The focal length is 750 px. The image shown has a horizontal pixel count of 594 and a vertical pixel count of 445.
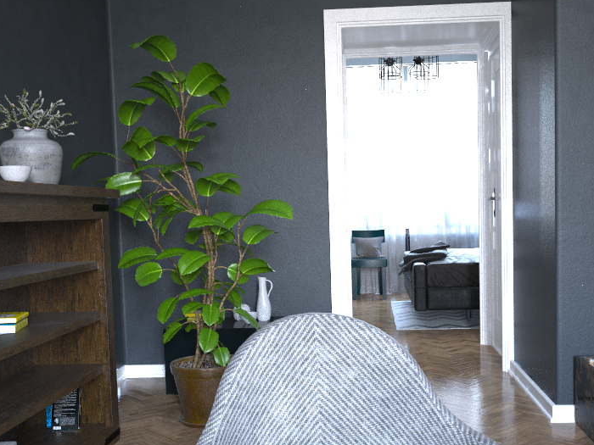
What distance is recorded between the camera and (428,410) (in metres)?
1.59

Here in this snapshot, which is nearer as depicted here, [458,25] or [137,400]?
[137,400]

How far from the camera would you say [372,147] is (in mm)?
9260

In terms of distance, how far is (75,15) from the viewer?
4.36 meters

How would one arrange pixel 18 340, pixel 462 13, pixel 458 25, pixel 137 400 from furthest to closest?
1. pixel 458 25
2. pixel 462 13
3. pixel 137 400
4. pixel 18 340

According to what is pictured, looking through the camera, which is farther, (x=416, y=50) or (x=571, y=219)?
(x=416, y=50)

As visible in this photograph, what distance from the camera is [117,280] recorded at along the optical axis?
4841 mm

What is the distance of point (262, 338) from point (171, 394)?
291 centimetres

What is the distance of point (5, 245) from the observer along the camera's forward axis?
3310mm

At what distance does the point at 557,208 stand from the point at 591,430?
1032 millimetres

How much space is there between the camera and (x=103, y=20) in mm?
4813

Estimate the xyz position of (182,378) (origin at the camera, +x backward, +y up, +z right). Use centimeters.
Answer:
(-365, -76, -56)

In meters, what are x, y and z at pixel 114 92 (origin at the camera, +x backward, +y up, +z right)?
(-4.88, 0.82, -1.16)

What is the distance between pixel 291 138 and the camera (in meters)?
4.78

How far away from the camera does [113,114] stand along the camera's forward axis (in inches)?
192

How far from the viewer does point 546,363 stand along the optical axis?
3753mm

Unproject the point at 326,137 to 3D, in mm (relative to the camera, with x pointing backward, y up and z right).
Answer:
(-4760, 530, 185)

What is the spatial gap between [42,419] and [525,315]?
8.66ft

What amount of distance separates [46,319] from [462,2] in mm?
3076

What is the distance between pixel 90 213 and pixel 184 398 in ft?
3.42

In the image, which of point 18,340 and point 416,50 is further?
point 416,50

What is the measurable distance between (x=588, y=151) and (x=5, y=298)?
2.71 meters

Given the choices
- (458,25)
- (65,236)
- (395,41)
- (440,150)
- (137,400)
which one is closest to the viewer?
(65,236)
